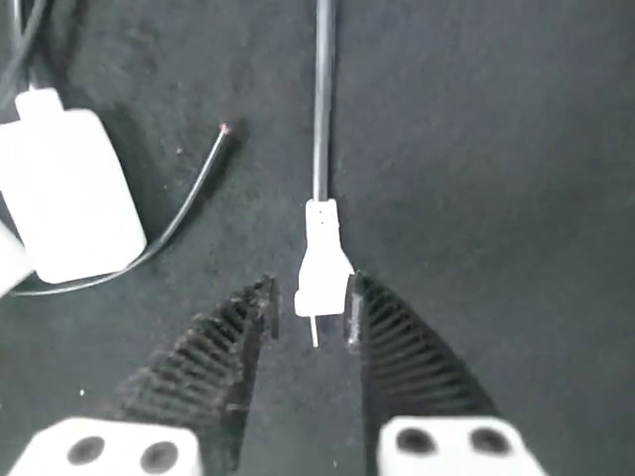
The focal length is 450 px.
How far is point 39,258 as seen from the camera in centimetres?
13.8

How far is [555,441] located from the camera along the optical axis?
18.9cm

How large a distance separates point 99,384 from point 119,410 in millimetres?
107

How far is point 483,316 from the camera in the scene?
0.17m

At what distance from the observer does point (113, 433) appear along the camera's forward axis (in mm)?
76

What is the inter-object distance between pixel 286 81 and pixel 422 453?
0.361ft

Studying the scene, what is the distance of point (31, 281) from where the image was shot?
160mm

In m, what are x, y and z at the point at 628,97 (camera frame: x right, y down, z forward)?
(0.102, -0.043, 0.145)

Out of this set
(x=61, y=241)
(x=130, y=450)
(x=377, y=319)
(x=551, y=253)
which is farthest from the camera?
(x=551, y=253)

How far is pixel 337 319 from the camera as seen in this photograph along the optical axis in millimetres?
168

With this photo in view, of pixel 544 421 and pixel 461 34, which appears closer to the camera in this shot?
pixel 461 34

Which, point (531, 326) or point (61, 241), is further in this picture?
point (531, 326)

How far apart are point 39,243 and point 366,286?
0.10 meters

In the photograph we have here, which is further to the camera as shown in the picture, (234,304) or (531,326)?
(531,326)

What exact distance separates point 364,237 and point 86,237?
0.09 metres

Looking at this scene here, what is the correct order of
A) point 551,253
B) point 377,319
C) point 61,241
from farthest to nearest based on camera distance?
point 551,253, point 61,241, point 377,319

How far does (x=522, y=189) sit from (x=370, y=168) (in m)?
0.05

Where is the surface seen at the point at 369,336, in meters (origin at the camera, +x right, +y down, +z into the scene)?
(0.013, 0.025, 0.105)

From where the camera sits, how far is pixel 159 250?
15.8cm

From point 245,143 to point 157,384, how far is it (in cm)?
8.3

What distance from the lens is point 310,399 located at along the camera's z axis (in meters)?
0.18

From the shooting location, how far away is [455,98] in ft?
0.47

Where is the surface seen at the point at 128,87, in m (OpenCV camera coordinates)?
(-0.057, -0.045, 0.141)
